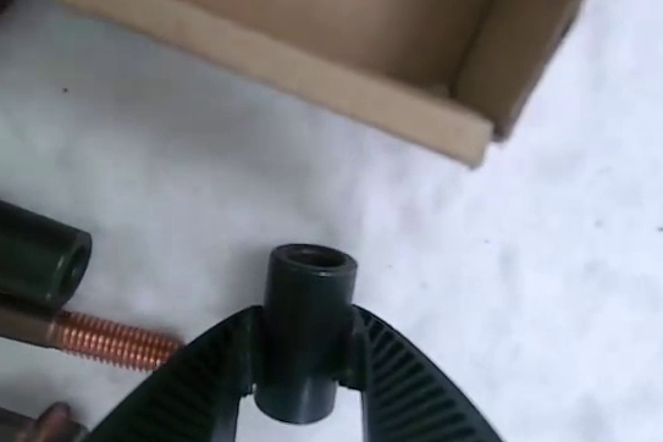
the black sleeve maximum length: 4 cm
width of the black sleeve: 2 cm
